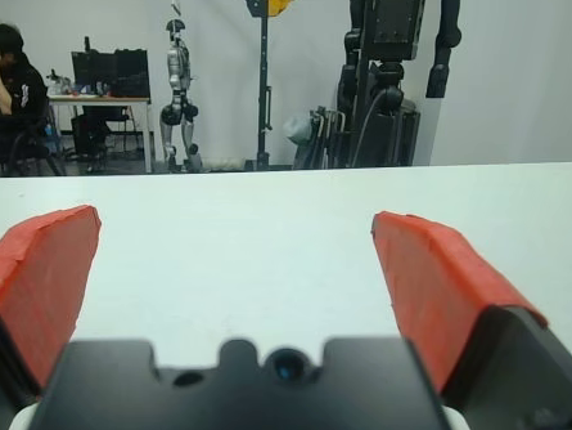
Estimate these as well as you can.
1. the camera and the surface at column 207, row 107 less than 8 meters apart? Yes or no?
Yes
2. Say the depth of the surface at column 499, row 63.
3.65 meters
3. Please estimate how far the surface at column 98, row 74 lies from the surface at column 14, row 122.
1.77 meters
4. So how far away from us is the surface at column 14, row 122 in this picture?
2.32 meters
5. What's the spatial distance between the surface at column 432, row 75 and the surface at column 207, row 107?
2.14 meters
